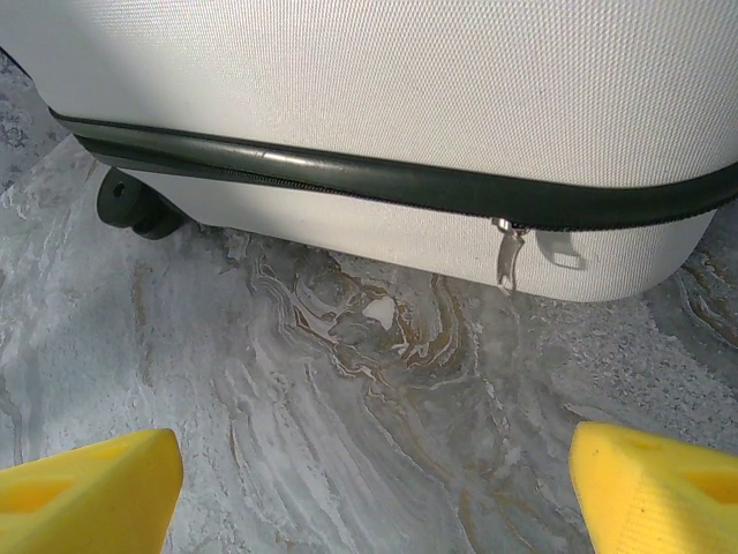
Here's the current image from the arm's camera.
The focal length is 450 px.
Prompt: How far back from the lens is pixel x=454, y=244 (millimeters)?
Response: ~193 millimeters

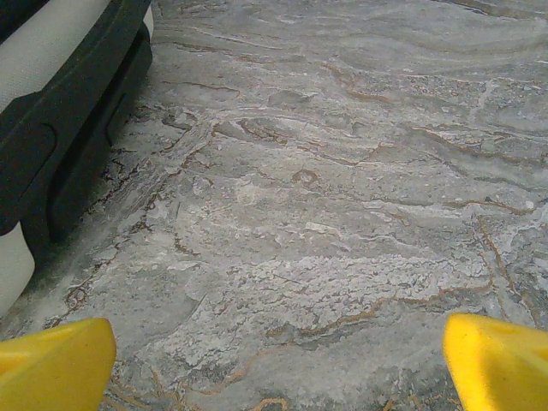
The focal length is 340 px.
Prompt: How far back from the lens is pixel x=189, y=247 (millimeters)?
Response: ~175 millimeters

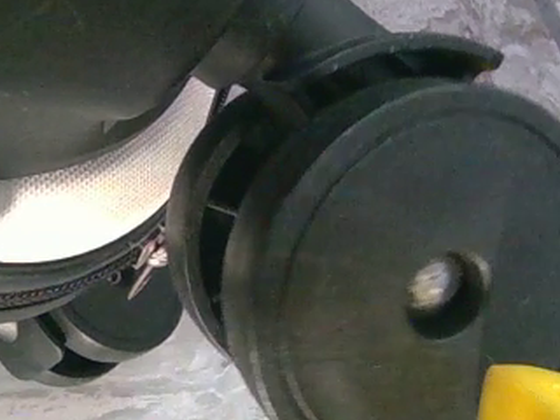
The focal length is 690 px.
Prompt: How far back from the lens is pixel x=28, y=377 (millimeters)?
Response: ~221 millimeters

